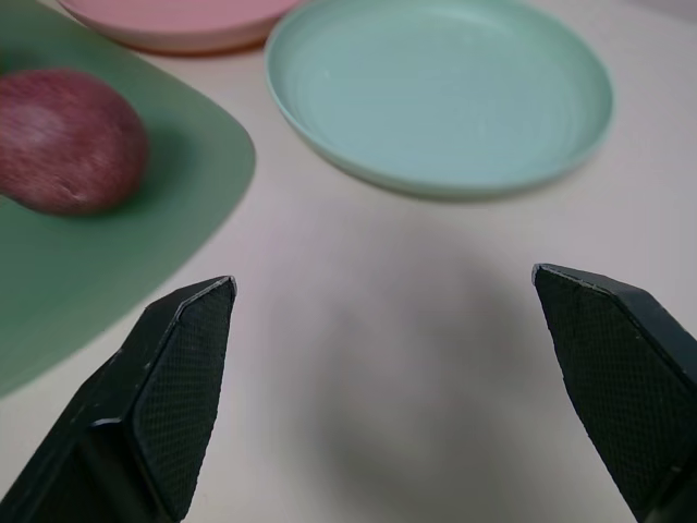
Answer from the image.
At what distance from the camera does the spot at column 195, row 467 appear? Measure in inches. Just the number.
3.0
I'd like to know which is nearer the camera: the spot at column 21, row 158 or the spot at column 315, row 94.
spot at column 21, row 158
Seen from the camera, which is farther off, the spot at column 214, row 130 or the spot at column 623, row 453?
spot at column 214, row 130
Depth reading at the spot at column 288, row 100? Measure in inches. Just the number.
9.8
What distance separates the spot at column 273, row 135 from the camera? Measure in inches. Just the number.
9.5
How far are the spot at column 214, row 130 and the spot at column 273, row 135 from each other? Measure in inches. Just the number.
1.3
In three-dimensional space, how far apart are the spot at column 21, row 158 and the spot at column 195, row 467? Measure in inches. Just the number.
5.6
